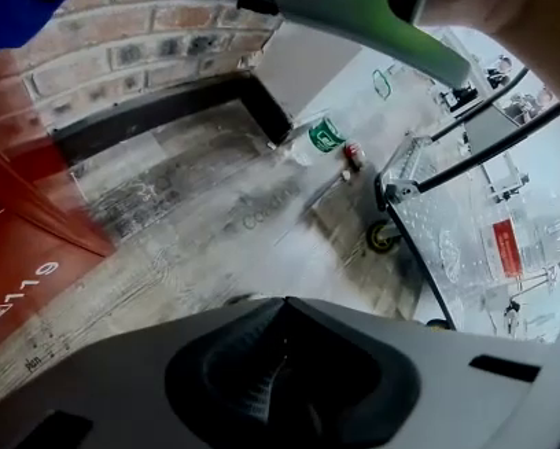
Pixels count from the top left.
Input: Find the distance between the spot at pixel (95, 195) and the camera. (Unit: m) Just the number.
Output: 0.334
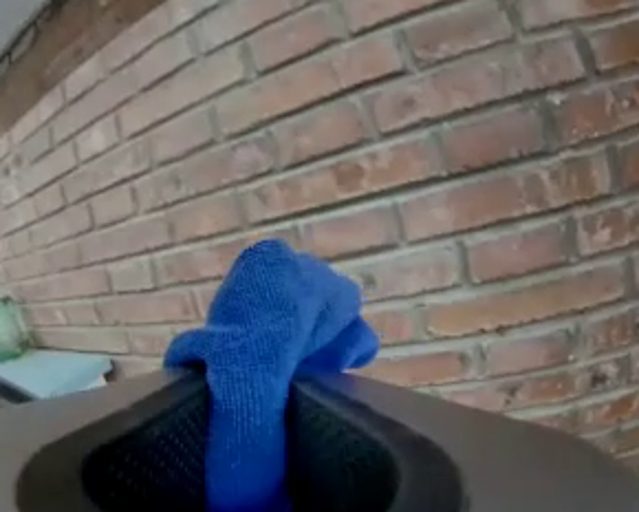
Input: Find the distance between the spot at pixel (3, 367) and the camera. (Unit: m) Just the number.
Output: 0.557
